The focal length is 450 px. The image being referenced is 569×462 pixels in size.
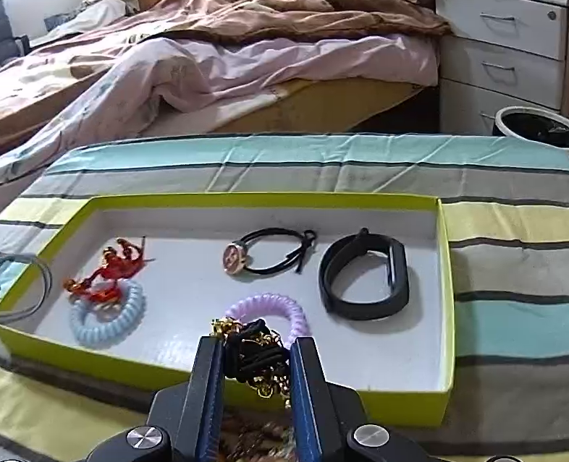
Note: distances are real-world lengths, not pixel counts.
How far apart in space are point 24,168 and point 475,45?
1125 millimetres

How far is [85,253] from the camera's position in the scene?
0.342 meters

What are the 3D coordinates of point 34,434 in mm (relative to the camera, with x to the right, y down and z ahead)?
(-144, 119, 210)

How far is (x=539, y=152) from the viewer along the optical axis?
37.3 cm

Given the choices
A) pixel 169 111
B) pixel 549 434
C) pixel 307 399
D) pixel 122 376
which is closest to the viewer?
pixel 307 399

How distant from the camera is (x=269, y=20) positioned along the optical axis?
1.035 m

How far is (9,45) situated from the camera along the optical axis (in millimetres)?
2084

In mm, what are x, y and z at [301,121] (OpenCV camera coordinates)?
(41, -255, 1013)

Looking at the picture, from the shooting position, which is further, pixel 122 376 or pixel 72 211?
pixel 72 211

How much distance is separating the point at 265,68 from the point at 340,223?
28.84 inches

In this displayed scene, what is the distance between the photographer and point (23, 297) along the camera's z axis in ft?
0.914

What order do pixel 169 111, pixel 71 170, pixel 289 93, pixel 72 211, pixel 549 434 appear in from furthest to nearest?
pixel 289 93 > pixel 169 111 > pixel 71 170 > pixel 72 211 > pixel 549 434

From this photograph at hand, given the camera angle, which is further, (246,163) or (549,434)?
(246,163)

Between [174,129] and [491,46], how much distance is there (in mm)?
852

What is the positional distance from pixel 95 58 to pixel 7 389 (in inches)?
53.85

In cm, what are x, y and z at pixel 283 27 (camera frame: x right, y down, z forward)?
(0.4, -50.8, 103.3)

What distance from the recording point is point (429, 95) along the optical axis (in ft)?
4.242

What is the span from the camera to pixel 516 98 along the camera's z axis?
1.065 meters

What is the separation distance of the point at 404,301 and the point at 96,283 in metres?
0.208

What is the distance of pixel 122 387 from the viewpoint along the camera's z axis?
23.4cm

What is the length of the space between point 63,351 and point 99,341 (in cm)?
3.6

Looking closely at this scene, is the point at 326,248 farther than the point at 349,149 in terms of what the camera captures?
No

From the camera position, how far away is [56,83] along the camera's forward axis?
1156mm
